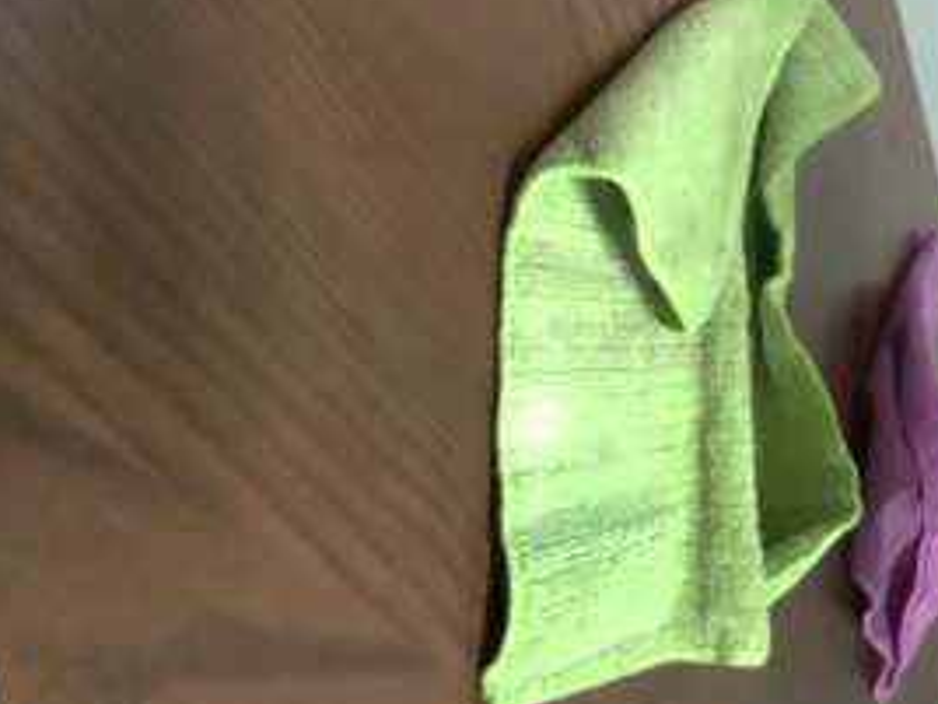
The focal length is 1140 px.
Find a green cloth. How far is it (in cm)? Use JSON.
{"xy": [677, 474], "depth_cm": 39.2}
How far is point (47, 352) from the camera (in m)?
0.19
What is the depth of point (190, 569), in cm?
21.9
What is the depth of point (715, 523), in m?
0.41
